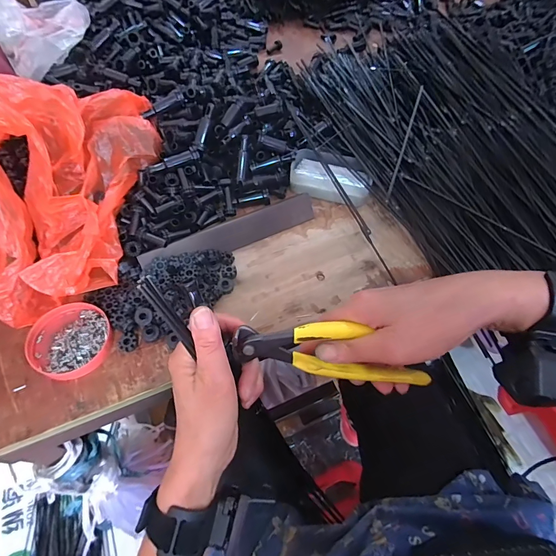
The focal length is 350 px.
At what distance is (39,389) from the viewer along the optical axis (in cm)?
35.7

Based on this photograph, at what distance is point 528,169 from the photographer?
497 mm

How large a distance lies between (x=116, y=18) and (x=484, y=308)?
0.762 m

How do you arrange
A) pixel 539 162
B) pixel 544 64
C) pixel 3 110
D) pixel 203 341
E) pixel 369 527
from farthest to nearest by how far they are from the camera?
pixel 544 64, pixel 539 162, pixel 369 527, pixel 3 110, pixel 203 341

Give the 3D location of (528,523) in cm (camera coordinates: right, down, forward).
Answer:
(28.1, 27.6, 39.5)

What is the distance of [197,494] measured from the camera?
0.258m

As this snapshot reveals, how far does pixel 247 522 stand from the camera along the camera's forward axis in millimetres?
271

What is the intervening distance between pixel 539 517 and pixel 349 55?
0.717 metres

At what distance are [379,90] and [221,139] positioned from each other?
27.7cm

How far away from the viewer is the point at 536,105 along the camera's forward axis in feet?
1.938

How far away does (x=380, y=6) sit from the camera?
0.850 meters

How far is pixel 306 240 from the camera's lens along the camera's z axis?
0.482 metres

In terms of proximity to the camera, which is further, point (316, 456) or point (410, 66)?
point (316, 456)

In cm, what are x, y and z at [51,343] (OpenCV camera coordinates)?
(-24.5, 7.1, 38.1)

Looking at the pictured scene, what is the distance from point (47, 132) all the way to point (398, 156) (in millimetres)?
451

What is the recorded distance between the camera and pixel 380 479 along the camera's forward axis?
49.4cm

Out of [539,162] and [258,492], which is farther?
[539,162]

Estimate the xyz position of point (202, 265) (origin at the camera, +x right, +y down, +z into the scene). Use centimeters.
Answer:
(-9.2, -1.6, 43.2)

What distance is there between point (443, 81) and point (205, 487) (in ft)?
2.088

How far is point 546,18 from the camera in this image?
815 mm

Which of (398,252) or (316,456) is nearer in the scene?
(398,252)

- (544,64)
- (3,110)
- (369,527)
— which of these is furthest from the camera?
(544,64)

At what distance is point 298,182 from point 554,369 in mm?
392
